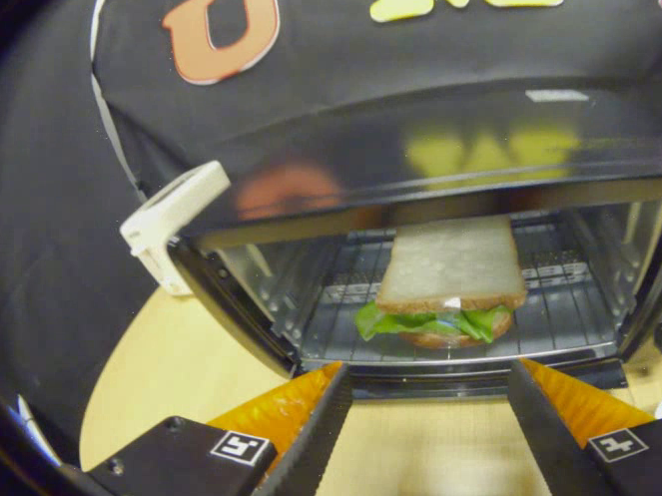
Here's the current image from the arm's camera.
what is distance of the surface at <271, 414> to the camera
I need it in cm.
Roughly 10.6 centimetres from the viewpoint.
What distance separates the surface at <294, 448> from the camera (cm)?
That's 8.5 centimetres.
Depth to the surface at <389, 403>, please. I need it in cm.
Around 25.2 centimetres.
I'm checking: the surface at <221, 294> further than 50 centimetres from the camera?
No
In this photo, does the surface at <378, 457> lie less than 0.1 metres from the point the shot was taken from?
No
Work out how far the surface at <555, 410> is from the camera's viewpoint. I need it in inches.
That's 3.1 inches.
